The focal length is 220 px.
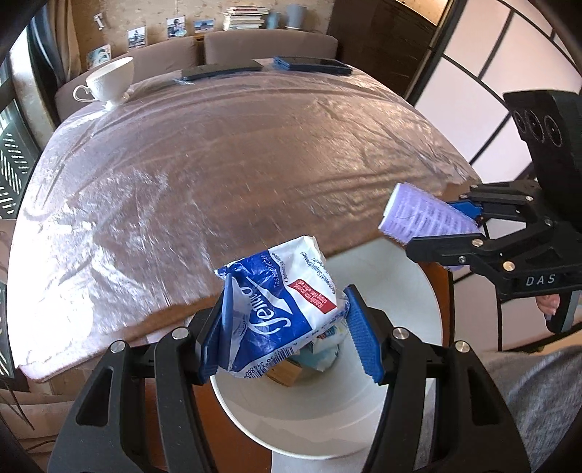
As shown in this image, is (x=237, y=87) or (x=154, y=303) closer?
(x=154, y=303)

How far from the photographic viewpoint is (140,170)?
6.72 inches

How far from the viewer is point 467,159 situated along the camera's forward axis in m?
0.789

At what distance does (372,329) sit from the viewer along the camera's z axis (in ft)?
0.270

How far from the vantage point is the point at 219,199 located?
0.551 feet

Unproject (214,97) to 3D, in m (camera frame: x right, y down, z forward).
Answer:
(-0.101, -0.190, 0.246)

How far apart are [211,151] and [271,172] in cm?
6.3

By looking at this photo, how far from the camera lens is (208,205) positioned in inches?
6.46

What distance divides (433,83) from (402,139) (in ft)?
3.194

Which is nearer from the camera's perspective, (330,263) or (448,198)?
(330,263)

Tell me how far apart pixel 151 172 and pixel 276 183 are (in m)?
0.118

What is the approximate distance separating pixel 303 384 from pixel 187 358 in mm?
372

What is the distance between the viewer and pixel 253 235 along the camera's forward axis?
158 mm

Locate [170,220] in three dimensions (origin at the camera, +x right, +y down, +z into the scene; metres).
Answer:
(-0.090, -0.014, 0.152)

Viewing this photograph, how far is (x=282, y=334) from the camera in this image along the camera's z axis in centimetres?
9.5

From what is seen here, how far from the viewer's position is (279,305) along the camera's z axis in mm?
106

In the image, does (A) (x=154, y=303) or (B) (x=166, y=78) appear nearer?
(A) (x=154, y=303)

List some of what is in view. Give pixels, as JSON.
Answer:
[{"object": "white bin", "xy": [326, 419]}]
